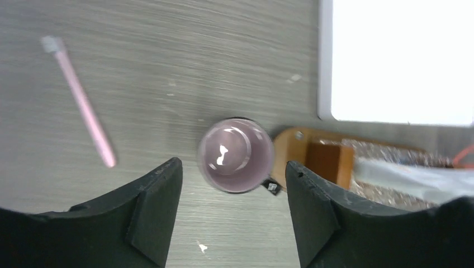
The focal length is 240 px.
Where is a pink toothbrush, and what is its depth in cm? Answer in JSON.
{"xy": [84, 106], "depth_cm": 32.0}
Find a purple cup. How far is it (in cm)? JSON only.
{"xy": [235, 153], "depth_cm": 34.8}
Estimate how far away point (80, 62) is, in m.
0.320
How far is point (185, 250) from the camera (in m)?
0.351
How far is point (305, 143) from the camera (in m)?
0.357
